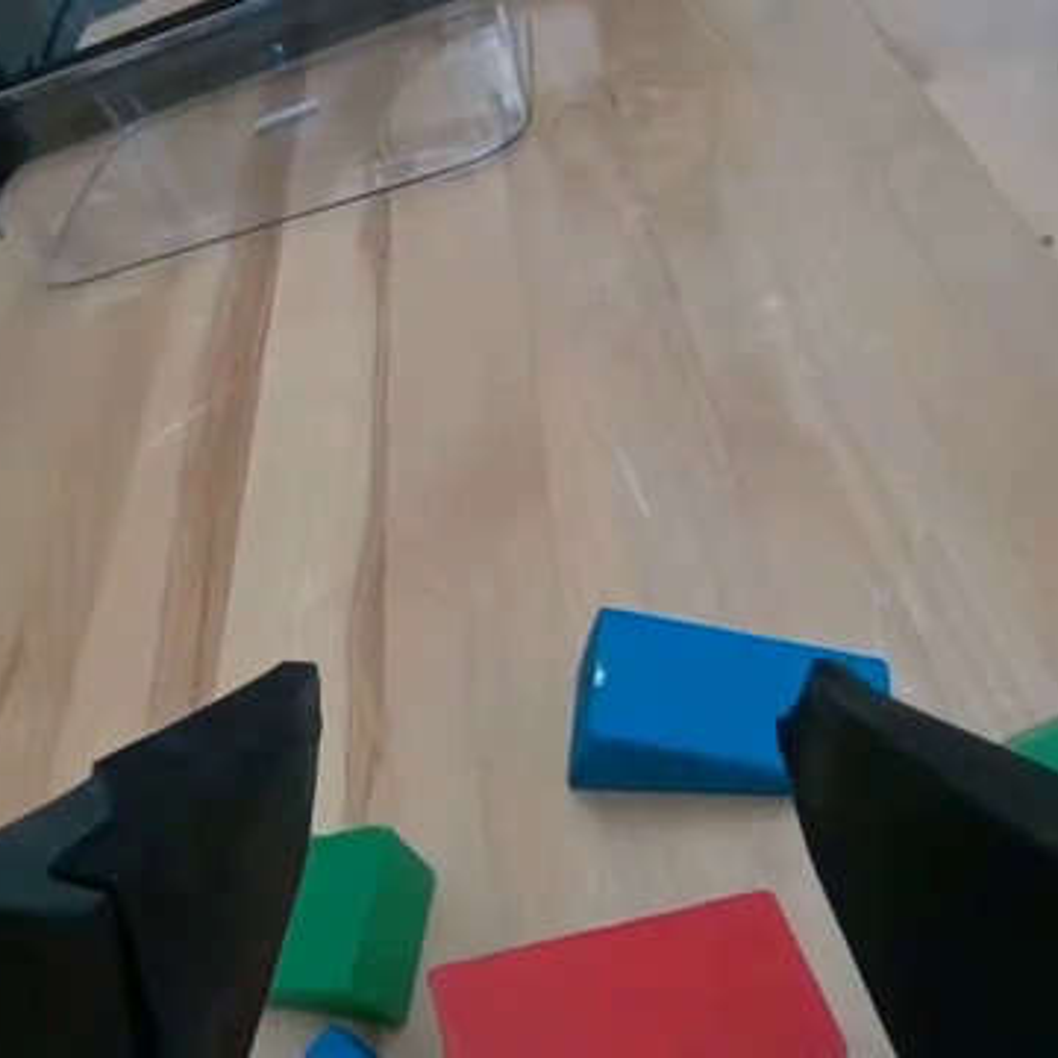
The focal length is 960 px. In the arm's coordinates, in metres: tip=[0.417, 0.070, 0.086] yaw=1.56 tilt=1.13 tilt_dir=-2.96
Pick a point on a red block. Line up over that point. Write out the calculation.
Red block: at (683, 983)
Where the gripper would land: (700, 926)
Error right in the image: about -0.005 m
Error up in the image: about -0.009 m
Image right, in the arm's axes = (cos(yaw), sin(yaw)) = (cos(1.56), sin(1.56)) = (0.011, 1.000)
Image up, in the arm's axes = (-sin(yaw), cos(yaw)) = (-1.000, 0.011)
Move = error right * image right + error up * image up = -0.005 * (0.011, 1.000) + (-0.009) * (-1.000, 0.011) = (0.009, -0.005) m
Target = tip + move = (0.417, 0.070) + (0.009, -0.005) = (0.426, 0.065) m
Distance to move = sqrt(0.009^2 + (-0.005)^2) = 0.010 m
Lined up already (within 0.02 m)? 0.010 < 0.02, so yes
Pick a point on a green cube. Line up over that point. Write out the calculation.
Green cube: at (362, 906)
Where the gripper would land: (700, 926)
Error right in the image: about -0.058 m
Error up in the image: about 0.006 m
Image right, in the arm's axes = (cos(yaw), sin(yaw)) = (cos(1.56), sin(1.56)) = (0.011, 1.000)
Image up, in the arm's axes = (-sin(yaw), cos(yaw)) = (-1.000, 0.011)
Move = error right * image right + error up * image up = -0.058 * (0.011, 1.000) + 0.006 * (-1.000, 0.011) = (-0.007, -0.058) m
Target = tip + move = (0.417, 0.070) + (-0.007, -0.058) = (0.410, 0.012) m
Distance to move = sqrt((-0.007)^2 + (-0.058)^2) = 0.058 m
Lined up already (within 0.02 m)? 0.058 >= 0.02, so no
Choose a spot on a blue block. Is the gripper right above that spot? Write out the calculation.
Blue block: at (689, 689)
Where the gripper would land: (700, 926)
Error right in the image: about 0.006 m
Error up in the image: about 0.043 m
Image right, in the arm's axes = (cos(yaw), sin(yaw)) = (cos(1.56), sin(1.56)) = (0.011, 1.000)
Image up, in the arm's axes = (-sin(yaw), cos(yaw)) = (-1.000, 0.011)
Move = error right * image right + error up * image up = 0.006 * (0.011, 1.000) + 0.043 * (-1.000, 0.011) = (-0.043, 0.006) m
Target = tip + move = (0.417, 0.070) + (-0.043, 0.006) = (0.374, 0.076) m
Distance to move = sqrt((-0.043)^2 + 0.006^2) = 0.043 m
Lined up (within 0.02 m)? 0.043 >= 0.02, so no
